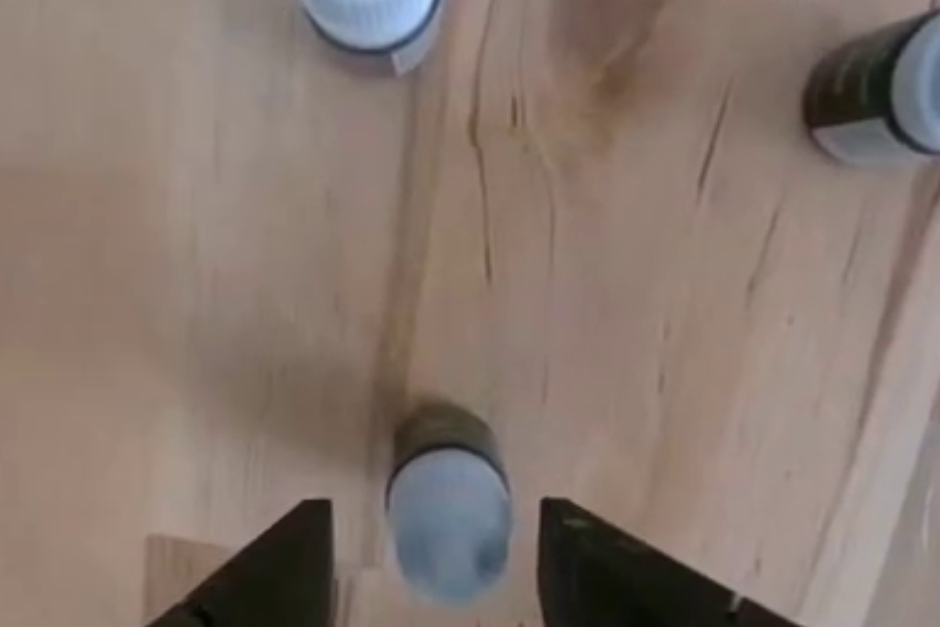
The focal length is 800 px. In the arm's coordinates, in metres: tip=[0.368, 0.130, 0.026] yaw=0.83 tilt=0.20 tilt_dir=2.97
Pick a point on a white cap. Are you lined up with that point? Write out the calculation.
White cap: pixel (451, 540)
Spot straight below the gripper: (444, 530)
Offset right in the image ≈ 0.001 m
Offset up in the image ≈ 0.001 m
Image right, in the arm's axes = (cos(yaw), sin(yaw)) = (cos(0.83), sin(0.83)) = (0.675, 0.738)
Image up, in the arm's axes = (-sin(yaw), cos(yaw)) = (-0.738, 0.675)
Move = offset right * image right + offset up * image up = 0.001 * (0.675, 0.738) + 0.001 * (-0.738, 0.675) = (0.000, 0.001) m
New position = tip + move = (0.368, 0.130) + (0.000, 0.001) = (0.368, 0.131) m
Length of the move = sqrt(0.000^2 + 0.001^2) = 0.001 m
Lined up (within 0.02 m)? 0.001 < 0.02, so yes
